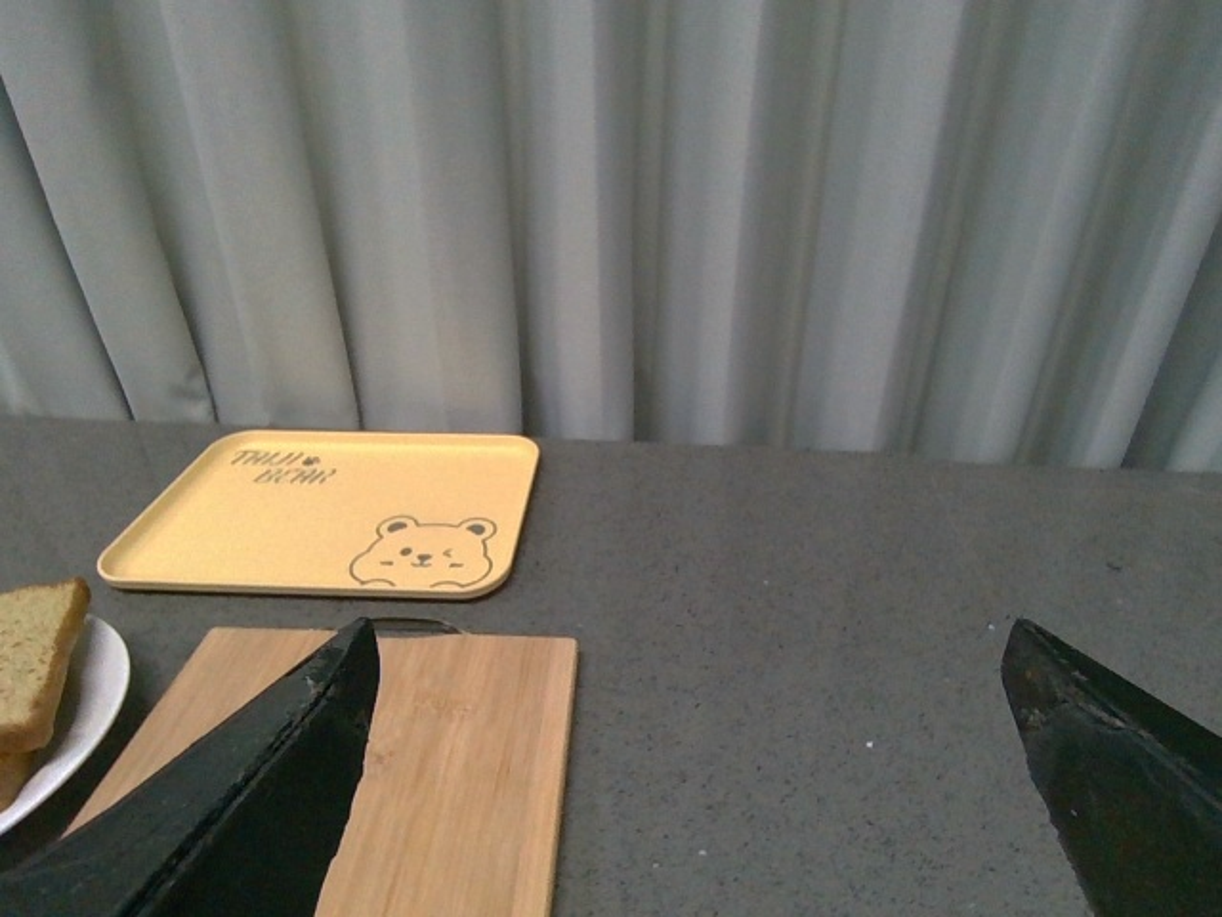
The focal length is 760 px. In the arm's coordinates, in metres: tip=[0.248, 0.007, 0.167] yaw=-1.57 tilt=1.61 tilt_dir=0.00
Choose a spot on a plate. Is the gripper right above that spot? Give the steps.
Plate: at (86, 717)
Where the gripper would land: below the image
Offset right in the image ≈ -0.306 m
Offset up in the image ≈ 0.225 m
Image right, in the arm's axes = (cos(yaw), sin(yaw)) = (cos(-1.57), sin(-1.57)) = (0.001, -1.000)
Image up, in the arm's axes = (-sin(yaw), cos(yaw)) = (1.000, 0.001)
Move = offset right × image right + offset up × image up = -0.306 × (0.001, -1.000) + 0.225 × (1.000, 0.001) = (0.225, 0.306) m
New position = tip + move = (0.248, 0.007) + (0.225, 0.306) = (0.473, 0.313) m
Length of the move = √(0.225² + 0.306²) = 0.380 m
Lined up (within 0.02 m)? 0.380 ≥ 0.02, so no
